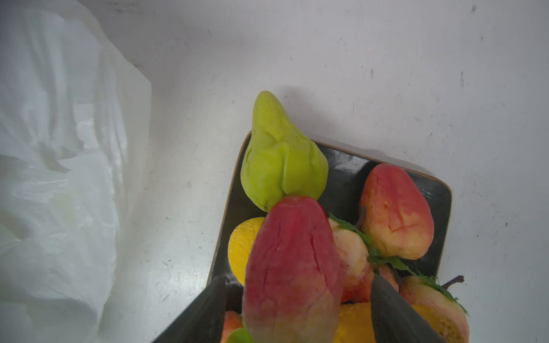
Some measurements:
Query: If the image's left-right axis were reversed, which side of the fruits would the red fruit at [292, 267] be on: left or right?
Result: right
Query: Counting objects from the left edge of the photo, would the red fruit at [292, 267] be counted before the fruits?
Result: yes
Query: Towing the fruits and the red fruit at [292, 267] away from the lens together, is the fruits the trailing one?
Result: no
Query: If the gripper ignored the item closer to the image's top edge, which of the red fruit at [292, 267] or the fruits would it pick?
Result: the red fruit
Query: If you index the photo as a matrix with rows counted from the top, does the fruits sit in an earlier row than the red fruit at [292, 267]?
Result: yes
